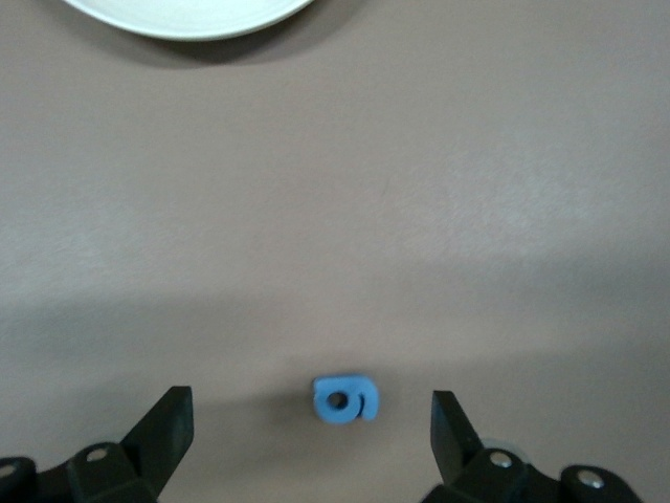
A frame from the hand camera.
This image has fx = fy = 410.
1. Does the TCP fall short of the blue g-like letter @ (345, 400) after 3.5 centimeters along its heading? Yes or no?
yes
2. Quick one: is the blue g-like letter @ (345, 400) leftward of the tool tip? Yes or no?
no
